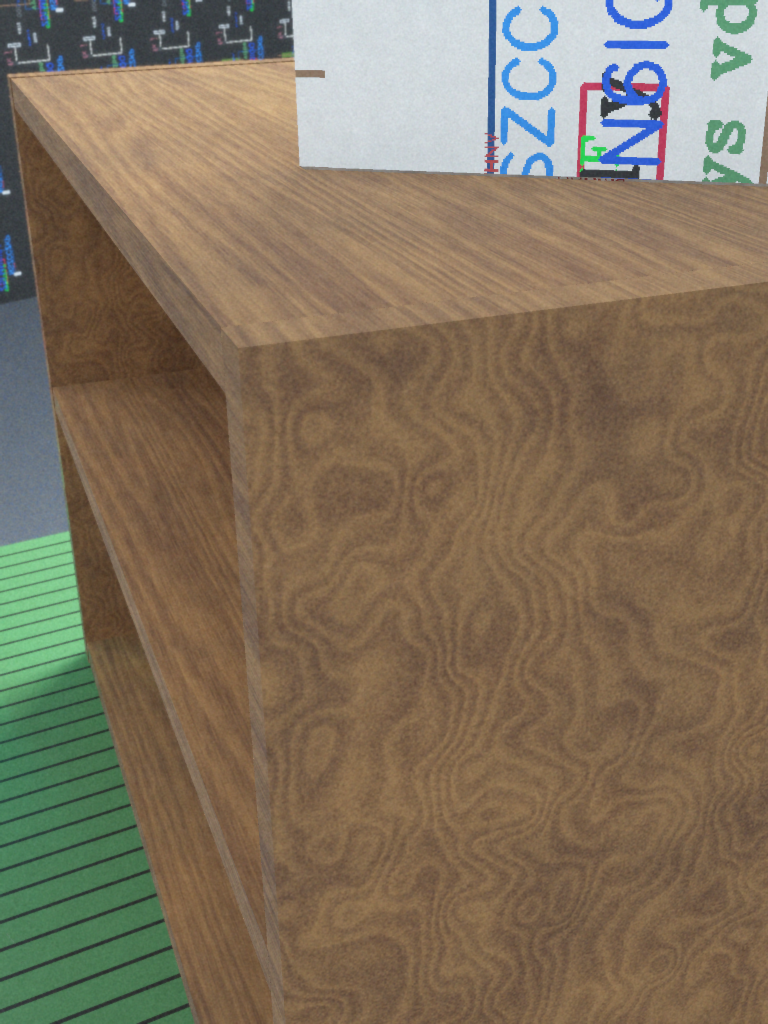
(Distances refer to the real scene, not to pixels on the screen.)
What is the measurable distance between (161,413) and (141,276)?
10.88 inches

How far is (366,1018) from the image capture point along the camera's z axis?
0.269 metres

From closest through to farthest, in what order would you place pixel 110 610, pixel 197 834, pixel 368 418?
pixel 368 418 → pixel 197 834 → pixel 110 610

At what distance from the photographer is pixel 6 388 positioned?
3307mm

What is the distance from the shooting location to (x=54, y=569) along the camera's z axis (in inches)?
29.48

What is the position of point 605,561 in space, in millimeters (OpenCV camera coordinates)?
(41, 9, 243)

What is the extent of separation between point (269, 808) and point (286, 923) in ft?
0.089

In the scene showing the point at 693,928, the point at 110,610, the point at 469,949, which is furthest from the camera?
the point at 110,610

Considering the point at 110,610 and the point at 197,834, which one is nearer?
the point at 197,834

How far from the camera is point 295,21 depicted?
0.324 metres

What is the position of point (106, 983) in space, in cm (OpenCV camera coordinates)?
(-9.8, 16.6, 46.0)

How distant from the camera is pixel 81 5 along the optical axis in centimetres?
389.5

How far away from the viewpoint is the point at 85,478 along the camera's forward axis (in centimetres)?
50.6

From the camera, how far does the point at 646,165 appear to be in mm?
313

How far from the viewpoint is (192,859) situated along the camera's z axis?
501 millimetres

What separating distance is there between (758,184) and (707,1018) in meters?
0.196

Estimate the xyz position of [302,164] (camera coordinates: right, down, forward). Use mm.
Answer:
(-21, -90, 338)

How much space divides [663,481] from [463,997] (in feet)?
0.390

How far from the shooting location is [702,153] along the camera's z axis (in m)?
0.308

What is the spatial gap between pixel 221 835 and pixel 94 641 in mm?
359

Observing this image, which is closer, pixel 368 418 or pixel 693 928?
pixel 368 418

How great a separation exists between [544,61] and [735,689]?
0.153 metres

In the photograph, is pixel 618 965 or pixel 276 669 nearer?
pixel 276 669
